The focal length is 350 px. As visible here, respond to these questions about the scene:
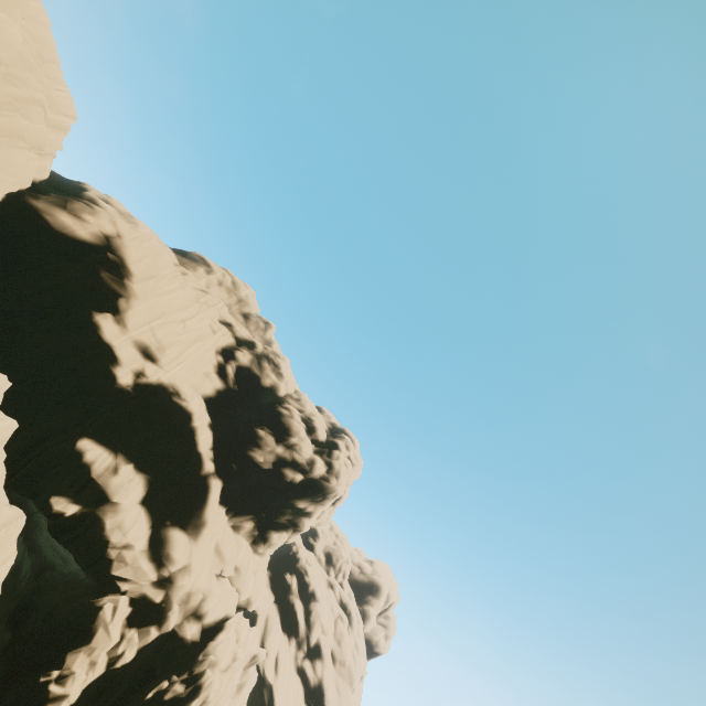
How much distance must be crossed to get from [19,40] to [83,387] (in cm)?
1880

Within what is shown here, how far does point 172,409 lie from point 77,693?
611 inches

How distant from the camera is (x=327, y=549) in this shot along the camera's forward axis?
60.2 metres

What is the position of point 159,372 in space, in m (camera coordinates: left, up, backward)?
(15.04, -1.50, -27.42)

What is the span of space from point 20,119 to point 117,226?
762 centimetres

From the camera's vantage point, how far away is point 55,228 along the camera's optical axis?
2320 centimetres

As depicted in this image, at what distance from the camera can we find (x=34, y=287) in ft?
73.8

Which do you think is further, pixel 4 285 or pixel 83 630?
pixel 4 285

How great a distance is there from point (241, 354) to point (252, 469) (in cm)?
1260

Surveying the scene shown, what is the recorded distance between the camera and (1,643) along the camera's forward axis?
1620 centimetres

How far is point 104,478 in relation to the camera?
21.8 m

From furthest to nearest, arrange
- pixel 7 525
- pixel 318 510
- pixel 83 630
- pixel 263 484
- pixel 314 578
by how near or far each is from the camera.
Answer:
1. pixel 314 578
2. pixel 318 510
3. pixel 263 484
4. pixel 83 630
5. pixel 7 525

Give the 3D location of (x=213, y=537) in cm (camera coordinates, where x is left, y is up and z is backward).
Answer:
(1010, -1337, -2555)

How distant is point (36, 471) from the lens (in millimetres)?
20797

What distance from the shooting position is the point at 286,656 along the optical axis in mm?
39375

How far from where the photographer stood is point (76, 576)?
20969 millimetres

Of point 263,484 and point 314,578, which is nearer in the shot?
point 263,484

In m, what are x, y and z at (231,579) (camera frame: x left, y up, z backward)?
(9.08, -16.88, -26.28)

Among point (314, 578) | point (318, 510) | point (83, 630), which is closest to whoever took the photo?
point (83, 630)

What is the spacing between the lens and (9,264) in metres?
22.0

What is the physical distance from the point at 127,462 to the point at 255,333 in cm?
2317

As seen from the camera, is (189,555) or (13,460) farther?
(189,555)

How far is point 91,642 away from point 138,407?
1313 cm
